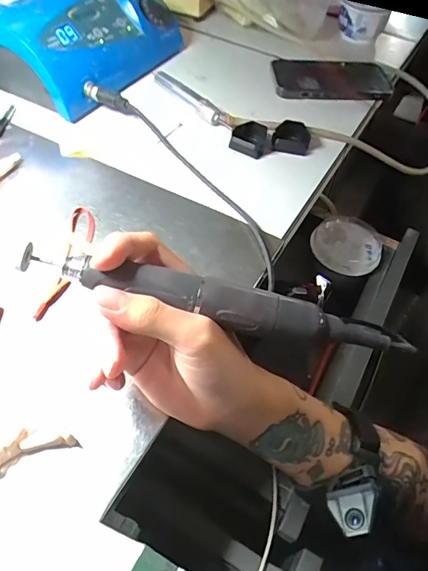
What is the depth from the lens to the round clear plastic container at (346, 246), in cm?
53.3
